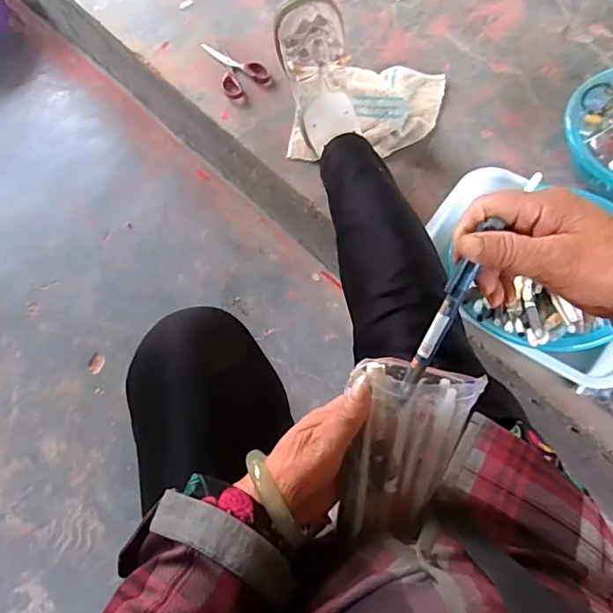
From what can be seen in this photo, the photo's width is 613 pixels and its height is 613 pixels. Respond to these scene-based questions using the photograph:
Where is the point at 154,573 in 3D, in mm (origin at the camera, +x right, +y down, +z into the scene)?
(-101, 177, 322)

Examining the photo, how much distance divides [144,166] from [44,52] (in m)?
0.444

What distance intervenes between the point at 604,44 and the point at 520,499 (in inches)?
32.11

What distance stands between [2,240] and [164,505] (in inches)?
32.70

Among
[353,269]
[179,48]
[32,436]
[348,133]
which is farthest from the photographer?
[179,48]

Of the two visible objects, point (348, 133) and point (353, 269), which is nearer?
point (353, 269)

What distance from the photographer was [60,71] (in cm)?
114.2

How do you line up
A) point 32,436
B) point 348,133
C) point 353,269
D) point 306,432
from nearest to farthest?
point 306,432
point 353,269
point 348,133
point 32,436

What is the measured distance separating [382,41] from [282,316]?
1.697 feet

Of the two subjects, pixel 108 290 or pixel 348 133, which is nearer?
pixel 348 133

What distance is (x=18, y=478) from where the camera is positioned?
79.2cm

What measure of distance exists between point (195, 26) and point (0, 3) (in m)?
0.642

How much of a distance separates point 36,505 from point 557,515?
2.473 feet

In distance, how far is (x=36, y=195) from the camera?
0.999m

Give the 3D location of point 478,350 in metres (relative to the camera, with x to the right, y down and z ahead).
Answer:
(0.231, 0.059, 0.702)

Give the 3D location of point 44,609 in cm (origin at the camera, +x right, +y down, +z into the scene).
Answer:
(-40.3, 46.5, 73.3)

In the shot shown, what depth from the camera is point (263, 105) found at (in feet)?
2.846

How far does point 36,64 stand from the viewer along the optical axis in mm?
1152

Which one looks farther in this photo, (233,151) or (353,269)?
(233,151)

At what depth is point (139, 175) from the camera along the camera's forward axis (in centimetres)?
102.4

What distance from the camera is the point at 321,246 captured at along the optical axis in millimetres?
878

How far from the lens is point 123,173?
3.360 feet

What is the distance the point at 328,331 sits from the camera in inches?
35.10
